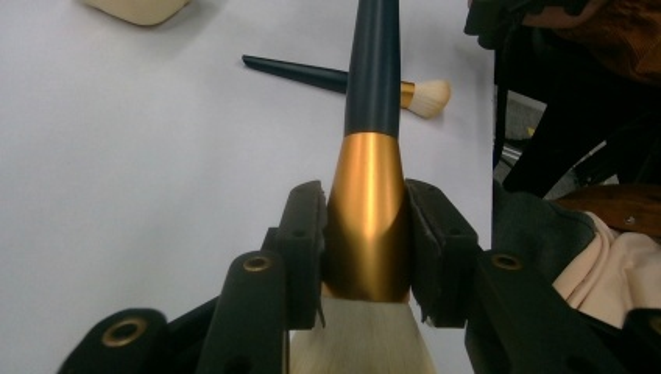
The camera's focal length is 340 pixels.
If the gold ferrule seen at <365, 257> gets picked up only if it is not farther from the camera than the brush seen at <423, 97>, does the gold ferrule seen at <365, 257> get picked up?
yes
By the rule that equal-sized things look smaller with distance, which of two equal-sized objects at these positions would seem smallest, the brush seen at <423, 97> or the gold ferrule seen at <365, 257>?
the brush
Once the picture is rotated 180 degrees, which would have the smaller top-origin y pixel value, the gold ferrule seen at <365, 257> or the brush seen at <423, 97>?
the gold ferrule
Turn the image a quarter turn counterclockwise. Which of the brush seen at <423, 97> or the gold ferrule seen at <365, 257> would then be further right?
the gold ferrule
